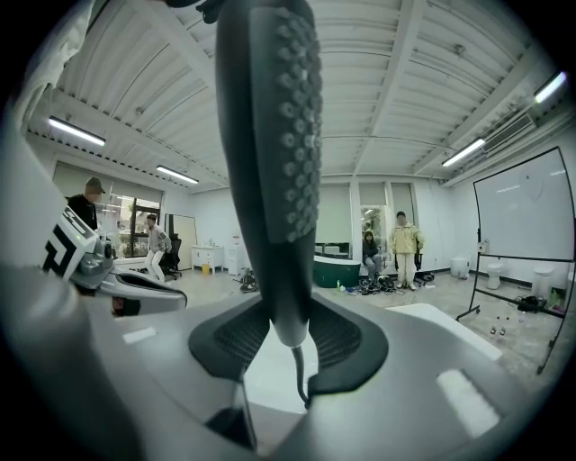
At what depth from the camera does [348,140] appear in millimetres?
2062

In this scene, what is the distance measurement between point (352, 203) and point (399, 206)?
4.218 ft

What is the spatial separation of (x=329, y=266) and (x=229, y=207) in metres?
3.224

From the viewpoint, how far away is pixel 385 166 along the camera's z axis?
2756mm

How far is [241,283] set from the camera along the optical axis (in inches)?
111.30

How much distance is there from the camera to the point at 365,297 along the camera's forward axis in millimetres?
1974

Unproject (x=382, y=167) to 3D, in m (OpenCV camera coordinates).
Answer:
(2.245, -1.475, 2.801)

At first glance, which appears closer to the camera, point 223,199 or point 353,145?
point 353,145

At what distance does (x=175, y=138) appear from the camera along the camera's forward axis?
1.667 m

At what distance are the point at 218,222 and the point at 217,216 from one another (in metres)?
0.206

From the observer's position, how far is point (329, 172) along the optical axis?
310.1cm

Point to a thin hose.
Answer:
(300, 368)

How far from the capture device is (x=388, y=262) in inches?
110.74

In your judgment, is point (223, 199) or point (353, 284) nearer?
point (353, 284)

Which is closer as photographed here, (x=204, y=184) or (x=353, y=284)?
(x=353, y=284)

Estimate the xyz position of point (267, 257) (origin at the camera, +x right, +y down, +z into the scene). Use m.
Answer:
(-0.010, 0.014, 0.060)

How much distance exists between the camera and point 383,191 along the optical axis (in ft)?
10.000

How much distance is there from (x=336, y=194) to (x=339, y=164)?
778mm

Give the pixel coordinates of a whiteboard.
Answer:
(526, 234)
